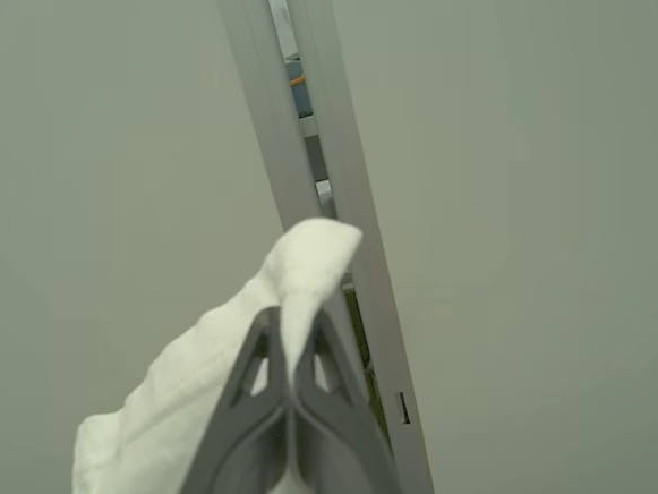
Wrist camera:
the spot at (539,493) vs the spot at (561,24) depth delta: 96 mm
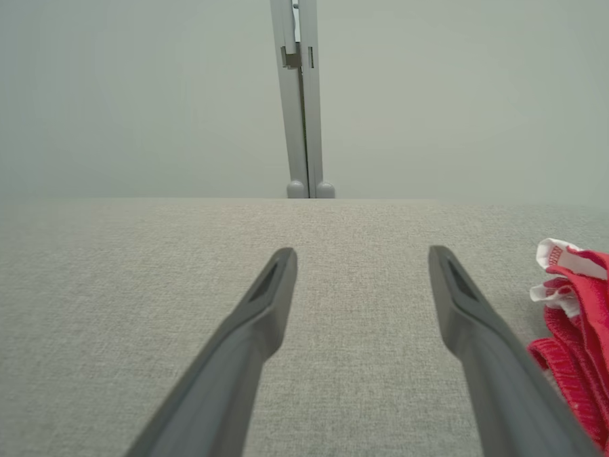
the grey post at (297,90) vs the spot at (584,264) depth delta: 487 mm
